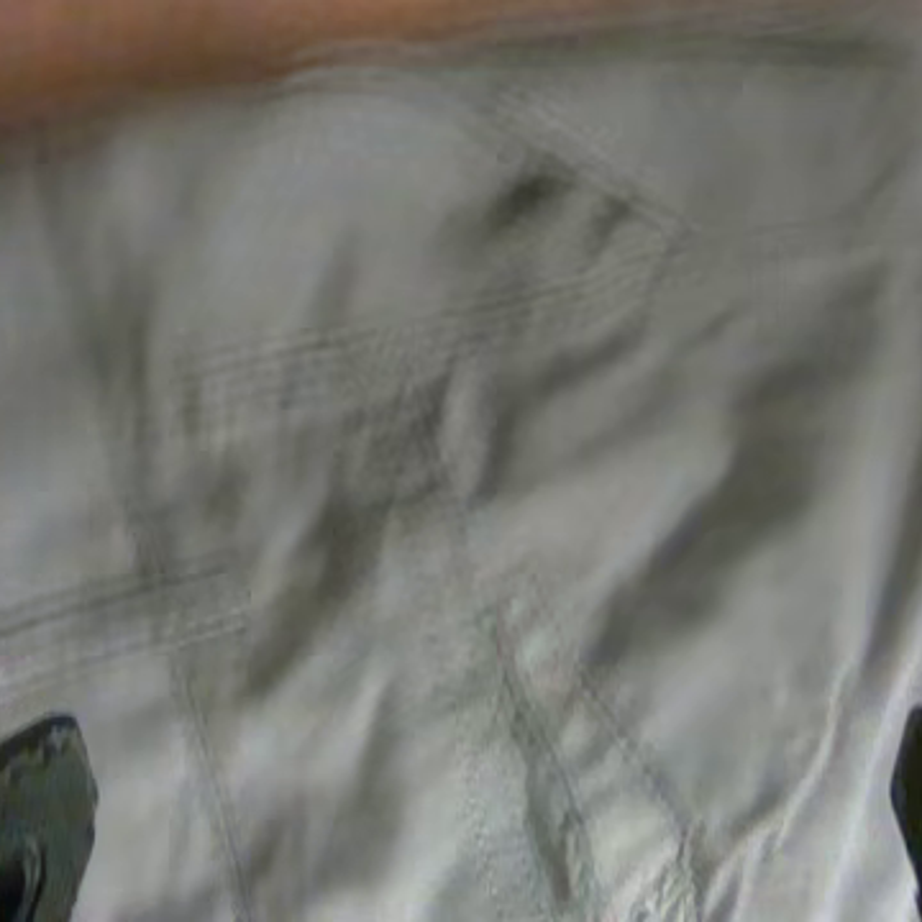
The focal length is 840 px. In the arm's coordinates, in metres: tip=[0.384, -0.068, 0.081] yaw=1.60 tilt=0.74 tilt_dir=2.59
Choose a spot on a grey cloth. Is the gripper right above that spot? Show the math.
Grey cloth: at (516, 421)
Where the gripper would land: (295, 670)
Offset right in the picture ~ 0.054 m
Offset up in the picture ~ 0.060 m
Picture right, in the arm's axes = (cos(yaw), sin(yaw)) = (cos(1.60), sin(1.60)) = (-0.029, 1.000)
Picture up, in the arm's axes = (-sin(yaw), cos(yaw)) = (-1.000, -0.029)
Move = offset right * picture right + offset up * picture up = 0.054 * (-0.029, 1.000) + 0.060 * (-1.000, -0.029) = (-0.062, 0.052) m
Goal = tip + move = (0.384, -0.068) + (-0.062, 0.052) = (0.322, -0.016) m
Length of the move = sqrt((-0.062)**2 + 0.052**2) = 0.081 m
Lined up (within 0.02 m)? 0.081 >= 0.02, so no
